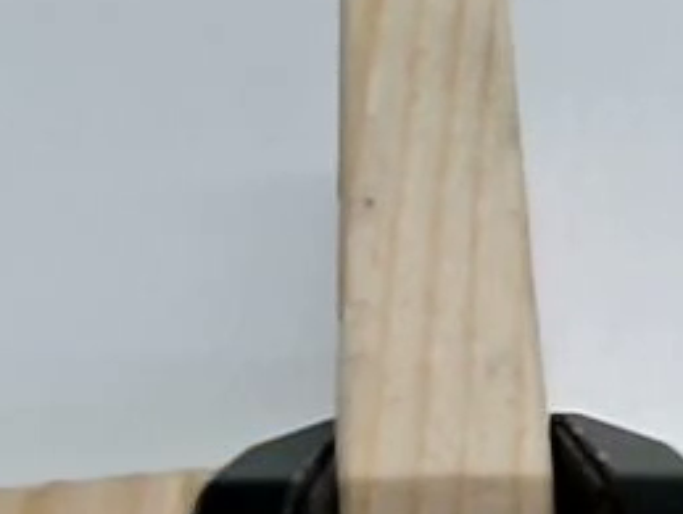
Prompt: Which is the far one, pixel <650, 423> or pixel <291, 291>? Reply in plain English.
Response: Pixel <291, 291>, by depth.

Prompt: Could you check if pixel <636, 130> is closer to the camera than 20 centimeters? True or false?
Response: True

Prompt: How far into the scene is the slat at <425, 156>, counting from the camera? In cm, please. Reply in plain English.
Response: The depth is 9.6 centimeters.

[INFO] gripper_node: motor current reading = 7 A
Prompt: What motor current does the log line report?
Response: The log line reports a motor current of 7 A.

Prompt: Find the real distance, not the image one, between pixel <650, 423> and the slat at <425, 156>. In cm, please. Reply in plain English.
Response: About 4.5 centimeters.

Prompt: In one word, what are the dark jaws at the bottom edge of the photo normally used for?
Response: Gripping

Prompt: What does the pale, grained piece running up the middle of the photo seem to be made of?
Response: It seems to be made of wood.

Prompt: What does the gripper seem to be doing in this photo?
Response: It seems to be holding or handling a long, straight piece between its jaws.

